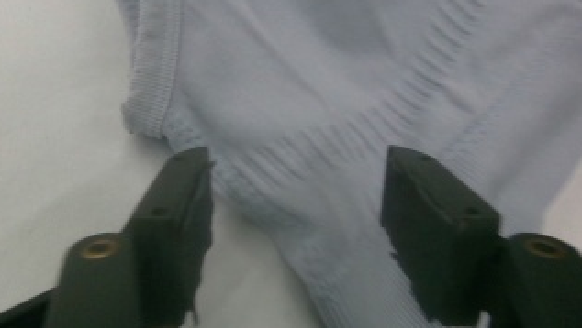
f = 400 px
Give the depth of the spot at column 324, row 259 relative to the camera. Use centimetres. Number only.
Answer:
11.4
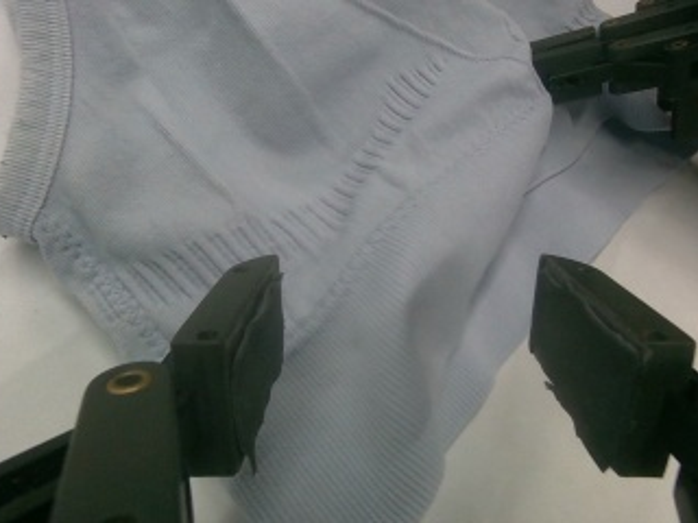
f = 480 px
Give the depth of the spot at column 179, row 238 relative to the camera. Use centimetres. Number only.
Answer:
12.9
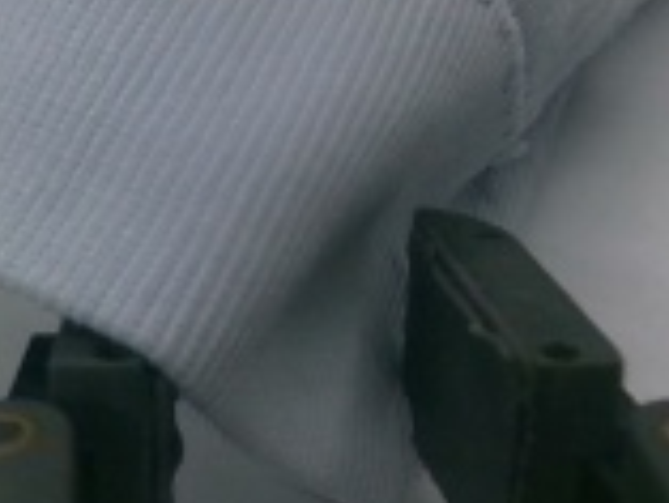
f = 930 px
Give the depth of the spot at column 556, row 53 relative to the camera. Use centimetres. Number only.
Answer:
11.0
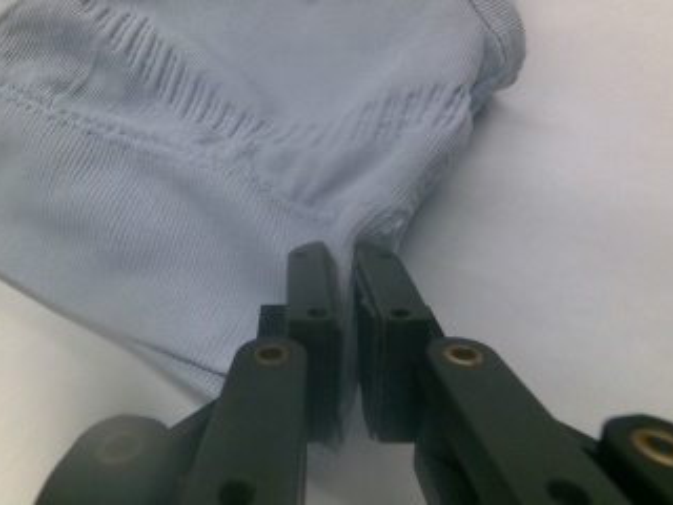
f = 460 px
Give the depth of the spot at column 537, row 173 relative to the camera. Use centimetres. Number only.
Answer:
15.8
